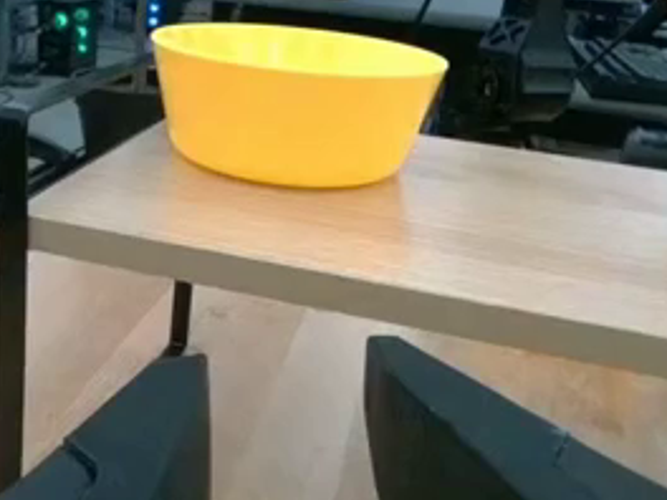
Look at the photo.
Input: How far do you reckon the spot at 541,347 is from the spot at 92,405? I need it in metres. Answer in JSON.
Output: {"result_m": 0.248}
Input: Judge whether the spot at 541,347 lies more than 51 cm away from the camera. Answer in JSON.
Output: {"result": false}
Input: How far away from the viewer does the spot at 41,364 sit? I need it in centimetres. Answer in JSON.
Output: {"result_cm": 42.6}
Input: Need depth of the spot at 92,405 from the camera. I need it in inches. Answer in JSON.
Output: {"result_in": 15.8}
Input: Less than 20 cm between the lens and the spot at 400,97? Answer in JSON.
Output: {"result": false}
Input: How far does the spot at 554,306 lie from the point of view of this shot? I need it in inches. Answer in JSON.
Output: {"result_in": 9.3}
